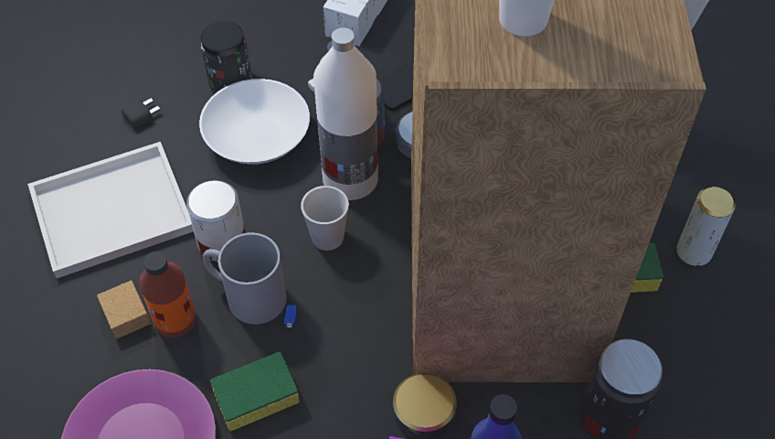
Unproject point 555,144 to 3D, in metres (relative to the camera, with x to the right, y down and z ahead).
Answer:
(0.163, -0.073, 0.980)

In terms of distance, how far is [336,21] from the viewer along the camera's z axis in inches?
68.88

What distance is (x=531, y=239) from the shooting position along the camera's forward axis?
1113mm

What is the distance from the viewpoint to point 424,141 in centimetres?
98.4

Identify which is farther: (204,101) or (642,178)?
(204,101)

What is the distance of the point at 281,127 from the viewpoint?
1.66 m

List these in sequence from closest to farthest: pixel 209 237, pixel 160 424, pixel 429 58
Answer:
pixel 429 58
pixel 160 424
pixel 209 237

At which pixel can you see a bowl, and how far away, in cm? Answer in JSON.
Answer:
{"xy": [254, 121], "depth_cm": 167.2}

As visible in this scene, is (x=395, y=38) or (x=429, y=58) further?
(x=395, y=38)

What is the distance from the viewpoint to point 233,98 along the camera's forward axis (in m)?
1.67

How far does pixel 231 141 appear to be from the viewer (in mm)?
1646

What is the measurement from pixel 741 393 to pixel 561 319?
1.053ft

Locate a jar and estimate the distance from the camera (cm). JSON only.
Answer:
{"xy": [621, 390], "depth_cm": 122.3}

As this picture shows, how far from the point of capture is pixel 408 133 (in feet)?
5.29

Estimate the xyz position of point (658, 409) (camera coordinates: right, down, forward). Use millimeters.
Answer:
(369, 258, 1374)

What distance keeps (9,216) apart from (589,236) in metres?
0.93

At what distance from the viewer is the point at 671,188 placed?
5.225 feet

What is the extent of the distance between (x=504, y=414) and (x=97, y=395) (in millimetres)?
581

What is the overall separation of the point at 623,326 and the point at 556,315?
0.24 metres
